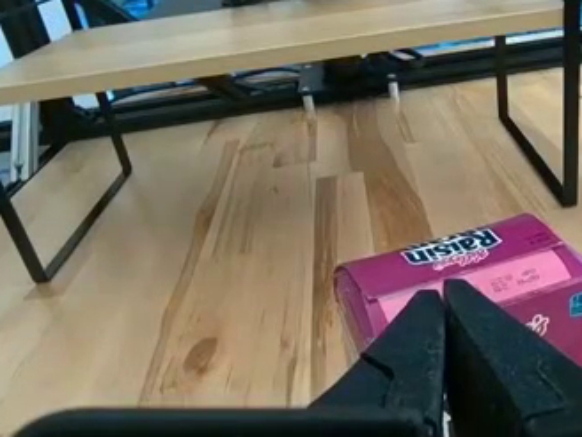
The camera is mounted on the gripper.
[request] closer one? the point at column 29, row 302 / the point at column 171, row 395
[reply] The point at column 171, row 395.
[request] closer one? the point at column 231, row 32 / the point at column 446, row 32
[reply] The point at column 446, row 32.
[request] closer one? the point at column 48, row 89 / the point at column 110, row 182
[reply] The point at column 48, row 89.
